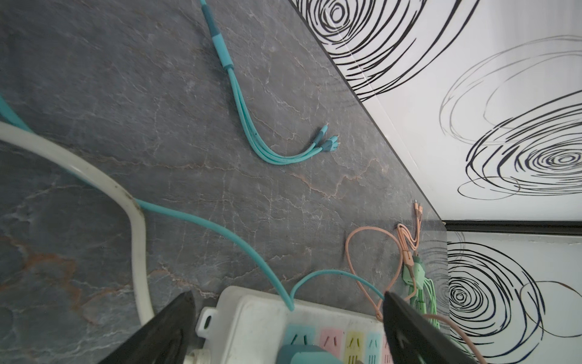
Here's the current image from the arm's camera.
How far off are the gripper fingertips from the white power strip near x=251, y=324?
5.2 cm
